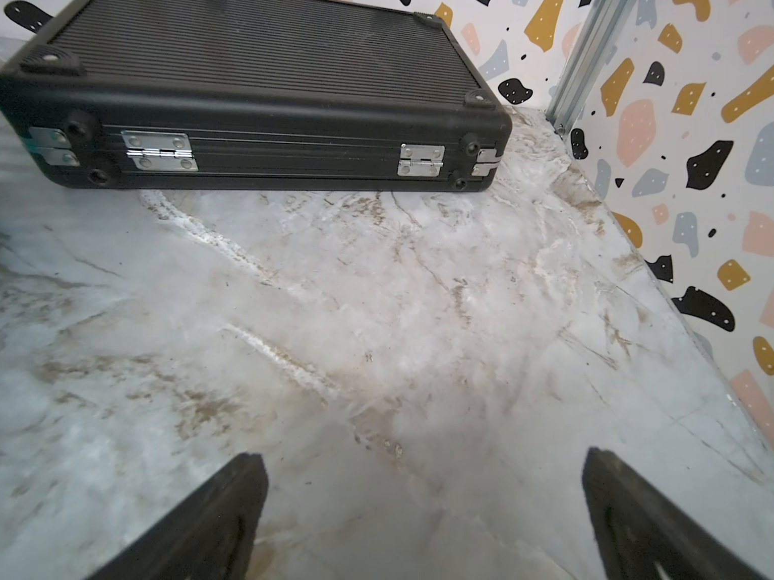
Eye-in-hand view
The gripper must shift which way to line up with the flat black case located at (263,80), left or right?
left
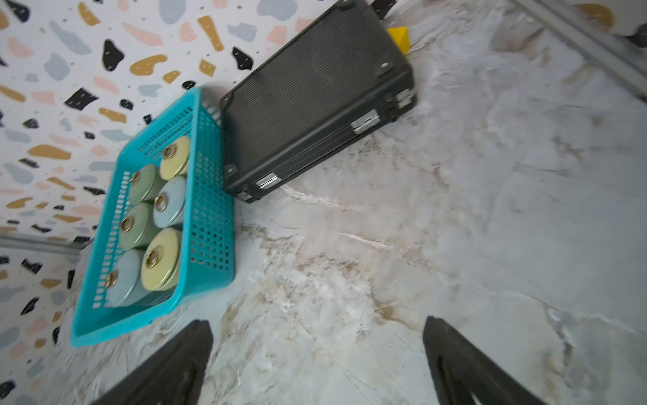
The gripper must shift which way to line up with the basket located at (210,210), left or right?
left
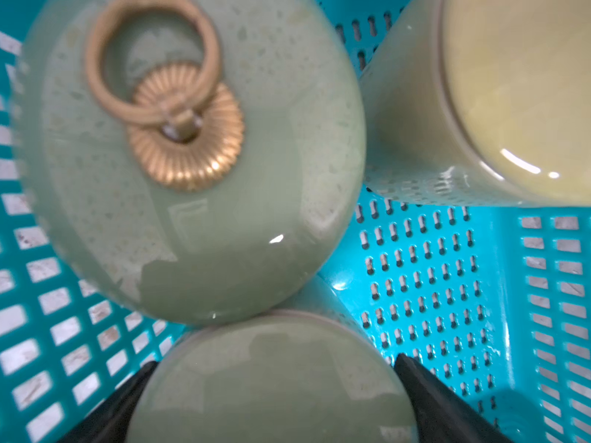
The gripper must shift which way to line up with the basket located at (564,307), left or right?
right
